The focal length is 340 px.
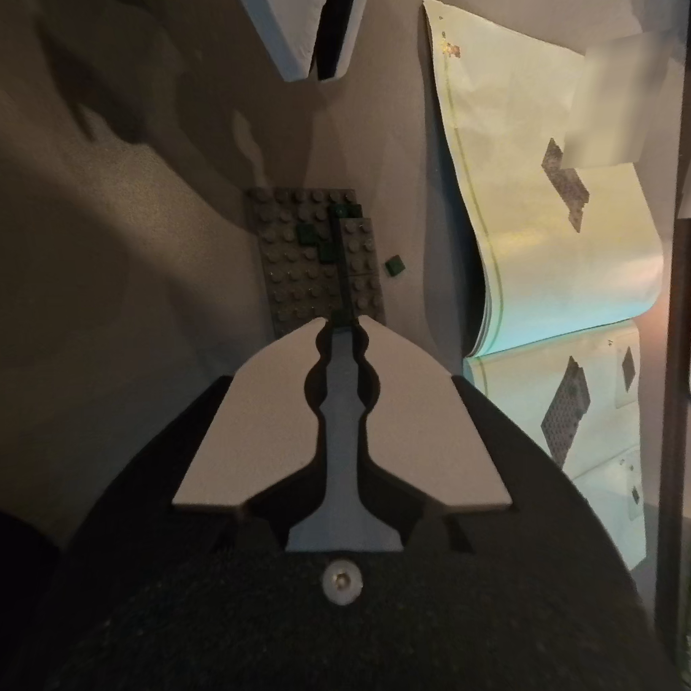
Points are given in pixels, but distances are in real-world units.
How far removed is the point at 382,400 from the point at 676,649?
0.47m

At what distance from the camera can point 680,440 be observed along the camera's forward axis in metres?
0.32

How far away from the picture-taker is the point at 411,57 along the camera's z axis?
0.17 m

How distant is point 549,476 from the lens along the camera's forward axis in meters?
0.07

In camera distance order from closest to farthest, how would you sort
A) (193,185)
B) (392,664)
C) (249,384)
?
(392,664)
(249,384)
(193,185)

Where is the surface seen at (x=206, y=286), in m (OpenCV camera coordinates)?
(-0.055, -0.023, 0.132)

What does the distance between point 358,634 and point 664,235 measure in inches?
15.52

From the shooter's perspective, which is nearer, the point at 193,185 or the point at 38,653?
the point at 38,653

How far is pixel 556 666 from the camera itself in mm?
42

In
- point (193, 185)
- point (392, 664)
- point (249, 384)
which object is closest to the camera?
point (392, 664)

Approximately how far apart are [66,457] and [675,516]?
459 millimetres

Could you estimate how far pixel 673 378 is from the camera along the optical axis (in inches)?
12.24

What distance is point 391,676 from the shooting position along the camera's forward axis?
41 millimetres

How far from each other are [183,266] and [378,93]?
0.414 ft

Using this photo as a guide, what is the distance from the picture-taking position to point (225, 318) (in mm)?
135

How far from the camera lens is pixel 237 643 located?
44 mm

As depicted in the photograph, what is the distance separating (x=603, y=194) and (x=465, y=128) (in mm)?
116

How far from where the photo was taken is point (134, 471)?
0.227 ft

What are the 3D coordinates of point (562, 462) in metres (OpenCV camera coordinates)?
(0.146, 0.078, 0.232)

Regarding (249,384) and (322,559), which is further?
(249,384)

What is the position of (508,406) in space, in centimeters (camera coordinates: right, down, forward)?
(9.7, 3.6, 20.5)

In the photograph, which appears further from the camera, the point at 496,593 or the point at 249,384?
the point at 249,384

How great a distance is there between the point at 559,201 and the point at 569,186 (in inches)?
0.73
